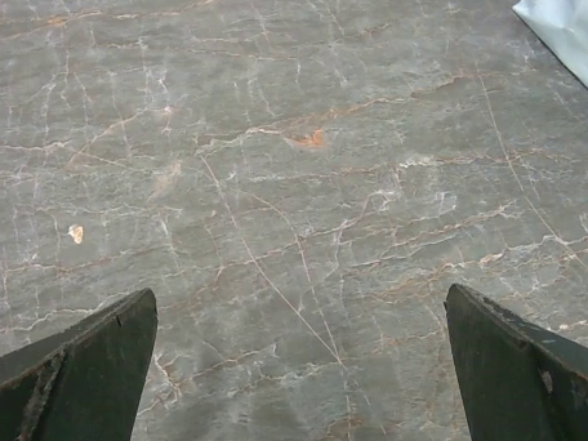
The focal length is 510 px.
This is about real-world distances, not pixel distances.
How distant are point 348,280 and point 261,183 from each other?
0.068 meters

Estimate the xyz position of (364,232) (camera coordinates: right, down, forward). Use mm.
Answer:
(34, 6, 242)

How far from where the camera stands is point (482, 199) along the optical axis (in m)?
0.253

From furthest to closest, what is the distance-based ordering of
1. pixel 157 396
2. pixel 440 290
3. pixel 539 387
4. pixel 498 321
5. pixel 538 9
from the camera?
pixel 538 9 → pixel 440 290 → pixel 157 396 → pixel 498 321 → pixel 539 387

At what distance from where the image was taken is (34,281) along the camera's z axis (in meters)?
0.228

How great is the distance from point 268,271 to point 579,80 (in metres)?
0.223

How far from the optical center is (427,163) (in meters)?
0.265

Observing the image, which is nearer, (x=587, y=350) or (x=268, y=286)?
(x=587, y=350)

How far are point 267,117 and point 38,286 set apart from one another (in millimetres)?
142

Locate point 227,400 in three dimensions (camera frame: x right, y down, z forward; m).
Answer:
(-0.027, 0.072, 0.200)

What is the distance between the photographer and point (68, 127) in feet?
0.903

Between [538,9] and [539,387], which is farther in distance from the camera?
[538,9]

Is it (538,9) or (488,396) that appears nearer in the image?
(488,396)

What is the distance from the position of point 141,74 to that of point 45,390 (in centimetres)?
24.4

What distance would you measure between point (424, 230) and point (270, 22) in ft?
0.560

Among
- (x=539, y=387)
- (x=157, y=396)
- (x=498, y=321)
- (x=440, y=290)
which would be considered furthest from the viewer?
(x=440, y=290)

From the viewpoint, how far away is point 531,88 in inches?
11.65

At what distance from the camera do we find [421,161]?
0.266m

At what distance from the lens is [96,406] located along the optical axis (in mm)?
106

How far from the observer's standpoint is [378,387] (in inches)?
8.02

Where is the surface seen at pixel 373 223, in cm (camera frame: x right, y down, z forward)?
(3.9, 0.2, 24.5)

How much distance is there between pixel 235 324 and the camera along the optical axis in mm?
218

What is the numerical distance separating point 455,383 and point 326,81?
0.180m
